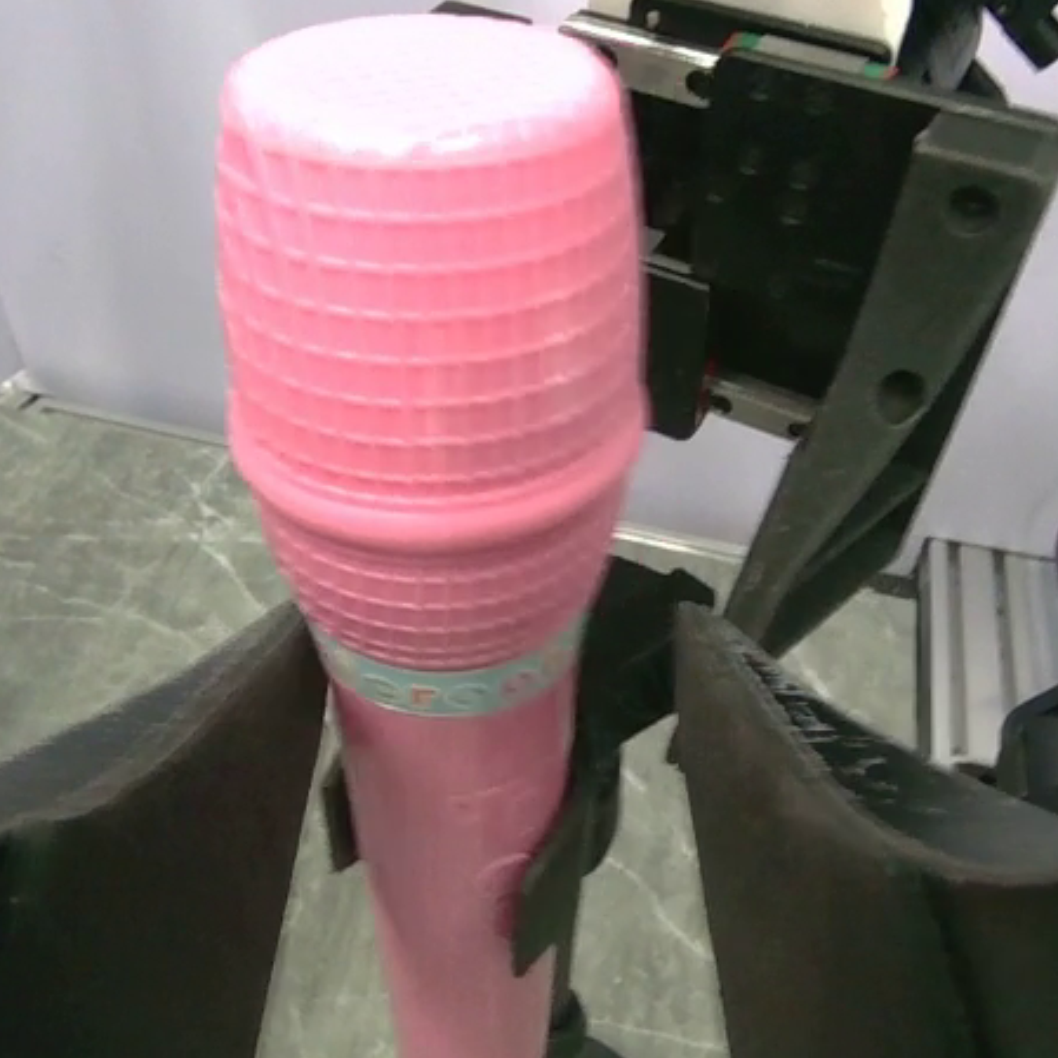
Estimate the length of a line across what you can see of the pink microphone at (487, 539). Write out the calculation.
Actual size ≈ 3.5 cm
Edge pixels: (270, 545), (609, 536)
Size in the image = √((609 − 270)² + (545 − 536)²) = 339 px
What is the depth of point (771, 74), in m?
0.173
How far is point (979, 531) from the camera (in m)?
0.685
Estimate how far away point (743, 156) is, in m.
0.185
